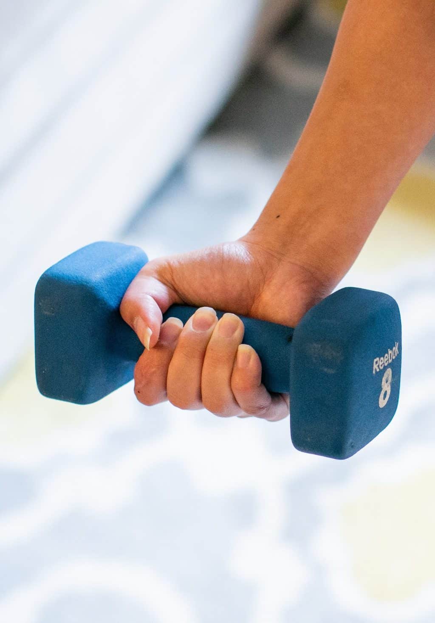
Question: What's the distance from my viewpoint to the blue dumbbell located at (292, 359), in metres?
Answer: The camera sees the blue dumbbell located at (292, 359) at a depth of 0.65 metres.

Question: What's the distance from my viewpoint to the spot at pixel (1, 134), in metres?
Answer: The camera sees the spot at pixel (1, 134) at a depth of 0.94 metres.

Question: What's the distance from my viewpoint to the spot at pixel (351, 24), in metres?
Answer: The camera sees the spot at pixel (351, 24) at a depth of 0.73 metres.

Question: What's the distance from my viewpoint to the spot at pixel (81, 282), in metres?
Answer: The camera sees the spot at pixel (81, 282) at a depth of 0.70 metres.

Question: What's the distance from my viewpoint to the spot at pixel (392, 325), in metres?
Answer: The camera sees the spot at pixel (392, 325) at a depth of 0.67 metres.

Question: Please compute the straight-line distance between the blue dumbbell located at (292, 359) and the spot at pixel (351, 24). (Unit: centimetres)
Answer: Measured point to point, the blue dumbbell located at (292, 359) and the spot at pixel (351, 24) are 20 centimetres apart.

